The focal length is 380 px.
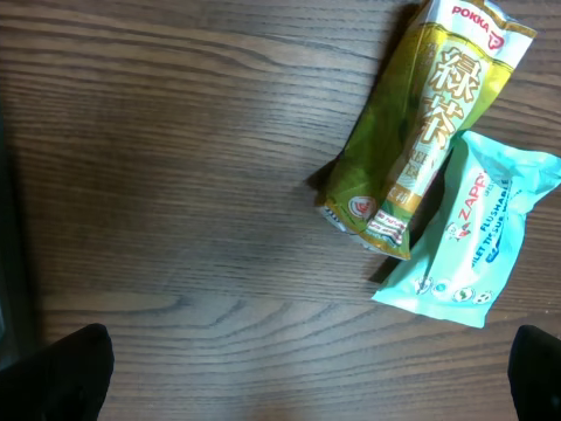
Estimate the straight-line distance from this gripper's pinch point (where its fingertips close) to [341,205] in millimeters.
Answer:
104

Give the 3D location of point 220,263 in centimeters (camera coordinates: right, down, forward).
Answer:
(-3.8, 3.4, 24.8)

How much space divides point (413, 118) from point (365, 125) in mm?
44

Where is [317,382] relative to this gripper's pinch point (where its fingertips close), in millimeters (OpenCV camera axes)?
(22, 93, 183)

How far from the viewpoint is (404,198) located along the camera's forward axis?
0.171m

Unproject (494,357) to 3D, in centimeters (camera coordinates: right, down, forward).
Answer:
(16.5, 11.3, 28.0)

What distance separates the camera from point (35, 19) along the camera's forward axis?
0.205 metres

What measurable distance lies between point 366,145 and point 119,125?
0.460 feet

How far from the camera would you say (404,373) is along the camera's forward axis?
279 millimetres

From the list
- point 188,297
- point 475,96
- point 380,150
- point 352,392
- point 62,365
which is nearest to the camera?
point 62,365

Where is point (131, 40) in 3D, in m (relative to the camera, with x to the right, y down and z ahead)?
(-0.080, -0.092, 0.209)

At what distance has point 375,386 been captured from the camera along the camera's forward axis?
0.281 metres

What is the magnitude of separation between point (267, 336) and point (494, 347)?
0.571ft

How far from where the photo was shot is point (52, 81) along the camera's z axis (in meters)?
0.213

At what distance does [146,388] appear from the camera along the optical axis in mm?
272

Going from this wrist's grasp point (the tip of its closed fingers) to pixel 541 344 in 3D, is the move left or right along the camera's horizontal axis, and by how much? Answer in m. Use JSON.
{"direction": "right", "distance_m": 0.050}

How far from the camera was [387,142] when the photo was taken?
0.194m

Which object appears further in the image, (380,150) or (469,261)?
(469,261)

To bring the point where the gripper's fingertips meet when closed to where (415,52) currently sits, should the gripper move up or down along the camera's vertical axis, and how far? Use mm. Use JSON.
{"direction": "up", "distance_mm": 111}

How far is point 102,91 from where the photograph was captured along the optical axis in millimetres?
216

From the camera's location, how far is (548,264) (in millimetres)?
259

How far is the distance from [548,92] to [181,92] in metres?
0.223

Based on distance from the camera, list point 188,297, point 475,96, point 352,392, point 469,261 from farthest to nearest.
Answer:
point 352,392, point 188,297, point 469,261, point 475,96

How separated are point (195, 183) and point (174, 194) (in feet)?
0.049

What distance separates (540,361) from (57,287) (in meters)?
0.261

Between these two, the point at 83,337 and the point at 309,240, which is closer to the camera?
the point at 83,337

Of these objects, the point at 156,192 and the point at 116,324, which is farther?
the point at 116,324
